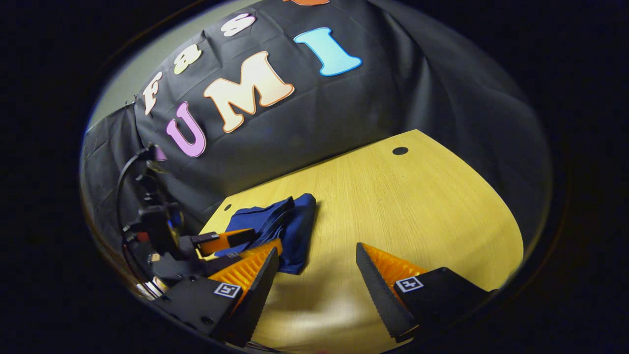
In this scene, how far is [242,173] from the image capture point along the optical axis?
2.391 feet

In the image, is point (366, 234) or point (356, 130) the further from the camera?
point (356, 130)

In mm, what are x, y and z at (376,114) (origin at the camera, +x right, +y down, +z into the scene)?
(231, -281, 513)

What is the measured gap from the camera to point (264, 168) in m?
0.70

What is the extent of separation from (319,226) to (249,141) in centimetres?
49.7

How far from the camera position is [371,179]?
418 mm

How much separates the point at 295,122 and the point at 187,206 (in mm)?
1020

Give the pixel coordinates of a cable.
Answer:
(120, 188)

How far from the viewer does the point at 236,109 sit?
545 millimetres

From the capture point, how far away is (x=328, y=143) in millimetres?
596

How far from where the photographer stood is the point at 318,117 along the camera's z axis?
1.775 feet

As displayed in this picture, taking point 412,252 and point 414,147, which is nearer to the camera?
point 412,252

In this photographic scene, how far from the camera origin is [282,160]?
66.4 cm

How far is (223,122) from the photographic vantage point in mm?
577

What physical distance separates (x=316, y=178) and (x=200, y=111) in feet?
2.16

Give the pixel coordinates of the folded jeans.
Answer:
(290, 226)

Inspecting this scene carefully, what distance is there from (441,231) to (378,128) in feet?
1.56

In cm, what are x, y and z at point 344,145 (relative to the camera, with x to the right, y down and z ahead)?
(11.9, -15.9, 59.5)

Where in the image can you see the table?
(418, 205)
